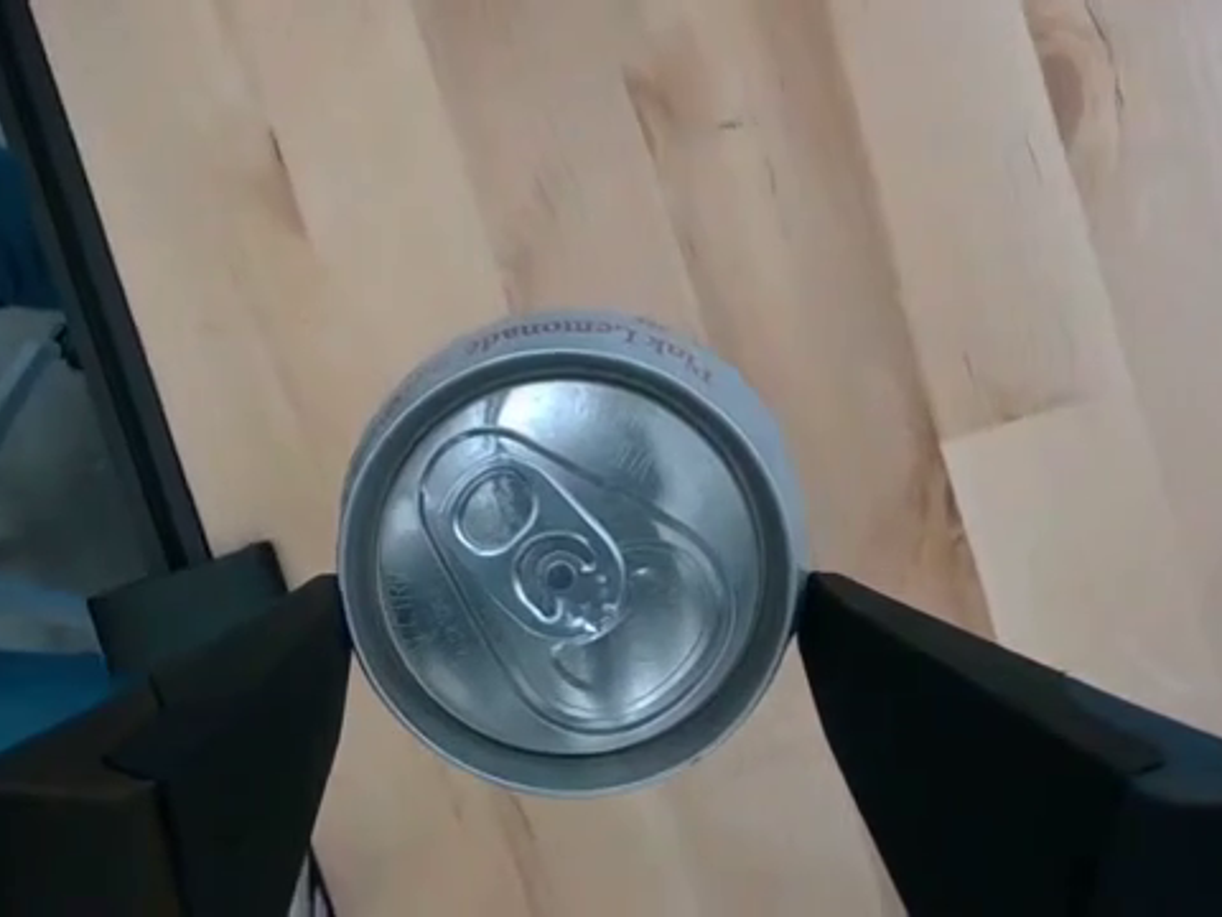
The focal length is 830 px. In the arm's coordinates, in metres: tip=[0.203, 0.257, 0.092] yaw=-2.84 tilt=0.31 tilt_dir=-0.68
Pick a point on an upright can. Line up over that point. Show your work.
Upright can: at (568, 566)
Where the gripper would land: (586, 605)
Error right in the image ≈ -0.002 m
Error up in the image ≈ 0.007 m
Image right, in the arm's axes = (cos(yaw), sin(yaw)) = (cos(-2.84), sin(-2.84)) = (-0.955, -0.297)
Image up, in the arm's axes = (-sin(yaw), cos(yaw)) = (0.297, -0.955)
Move = error right * image right + error up * image up = -0.002 * (-0.955, -0.297) + 0.007 * (0.297, -0.955) = (0.004, -0.006) m
Target = tip + move = (0.203, 0.257) + (0.004, -0.006) = (0.207, 0.251) m
Distance to move = sqrt(0.004^2 + (-0.006)^2) = 0.007 m
Lined up already (within 0.02 m)? 0.007 < 0.02, so yes
